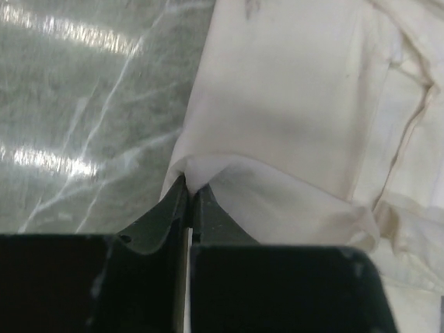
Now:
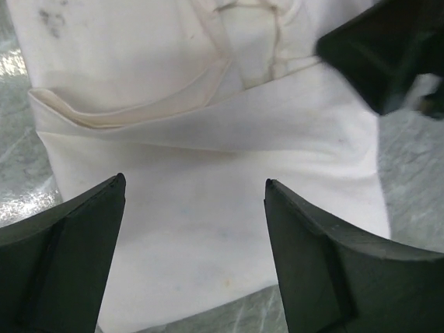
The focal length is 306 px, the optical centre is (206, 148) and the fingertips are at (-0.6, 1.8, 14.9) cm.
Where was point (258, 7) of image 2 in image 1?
[413, 78]
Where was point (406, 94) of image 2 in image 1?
out of view
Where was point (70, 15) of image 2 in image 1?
[265, 7]
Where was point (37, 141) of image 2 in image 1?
[175, 98]
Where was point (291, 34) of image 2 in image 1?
[437, 115]
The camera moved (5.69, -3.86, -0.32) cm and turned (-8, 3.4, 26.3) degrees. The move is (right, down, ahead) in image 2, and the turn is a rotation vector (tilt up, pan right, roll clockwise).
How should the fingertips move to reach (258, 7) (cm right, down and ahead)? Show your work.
In image 1: (413, 78)
Lens distortion: small
Without the rotation = (413, 78) rotated by (8, -3.4, -26.3) degrees = (337, -49)
Disparity in x = 337 - 258 = 79 px
Pixels from centre = 337 - 206 = 131 px
Depth = (focal length * move right - pixels from centre * move ahead) / disparity = (306 * 5.69 - 131 * (-0.32)) / 79 = (1741.14 - (-41.92)) / 79 = 1783.06 / 79 = 22.6 cm
Right of the camera: about 3.9 cm
Down from the camera: about -10.5 cm
Offset = (right, down, depth) - fingertips = (3.9, -10.5, 22.6) - (-0.6, 1.8, 14.9) = (4.5, -12.3, 7.7) cm
Between the fingers? no
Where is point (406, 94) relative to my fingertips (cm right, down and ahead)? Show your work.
In image 1: out of view, so can't triangulate
Estimated depth: about 16.0 cm
Right of the camera: about 10.6 cm
Down from the camera: about -2.9 cm
Offset = (right, down, depth) - fingertips = (10.6, -2.9, 16.0) - (-0.6, 1.8, 14.9) = (11.2, -4.7, 1.1) cm
Between the fingers? no
